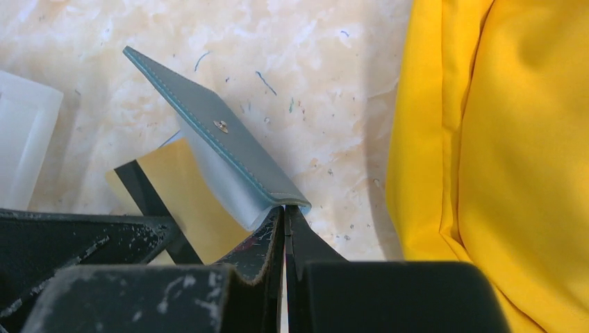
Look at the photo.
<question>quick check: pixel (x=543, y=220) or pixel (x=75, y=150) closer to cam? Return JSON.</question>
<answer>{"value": "pixel (x=543, y=220)"}</answer>
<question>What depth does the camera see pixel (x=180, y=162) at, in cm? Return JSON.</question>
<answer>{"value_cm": 18.2}</answer>
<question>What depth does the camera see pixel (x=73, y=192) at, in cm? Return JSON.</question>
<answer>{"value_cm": 22.0}</answer>
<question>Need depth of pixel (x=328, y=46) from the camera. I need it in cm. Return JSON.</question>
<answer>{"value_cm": 21.3}</answer>
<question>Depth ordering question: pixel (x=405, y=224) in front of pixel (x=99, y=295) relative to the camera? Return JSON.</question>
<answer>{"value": false}</answer>
